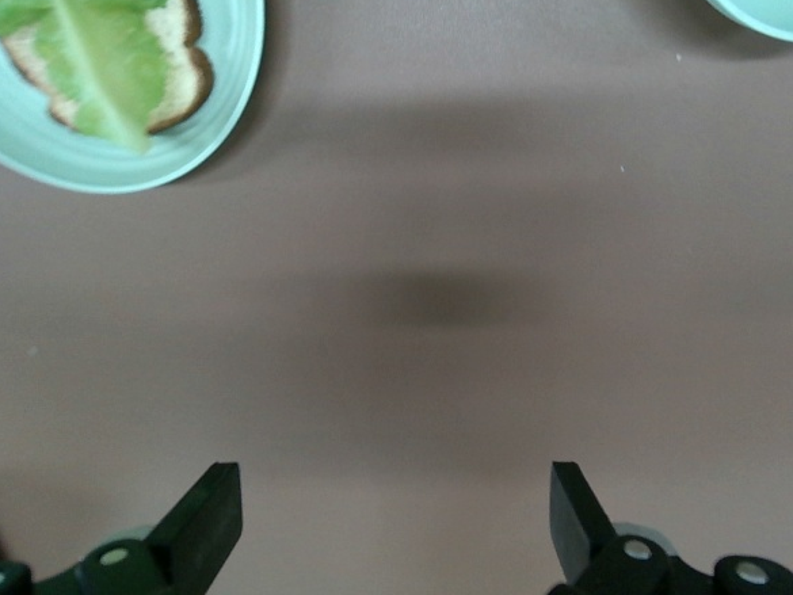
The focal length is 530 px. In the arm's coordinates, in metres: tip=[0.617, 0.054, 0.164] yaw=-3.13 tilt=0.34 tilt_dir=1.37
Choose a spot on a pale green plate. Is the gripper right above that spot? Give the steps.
Pale green plate: at (35, 147)
Where the gripper would land: (432, 265)
Error right in the picture ≈ -0.219 m
Error up in the picture ≈ 0.076 m
Picture right, in the arm's axes = (cos(yaw), sin(yaw)) = (cos(-3.13), sin(-3.13)) = (-1.000, -0.012)
Picture up, in the arm's axes = (-sin(yaw), cos(yaw)) = (0.012, -1.000)
Move = error right * picture right + error up * picture up = -0.219 * (-1.000, -0.012) + 0.076 * (0.012, -1.000) = (0.220, -0.073) m
Goal = tip + move = (0.617, 0.054) + (0.220, -0.073) = (0.837, -0.019) m
Distance to move = sqrt(0.220^2 + (-0.073)^2) = 0.232 m
Lined up (within 0.02 m)? 0.232 >= 0.02, so no
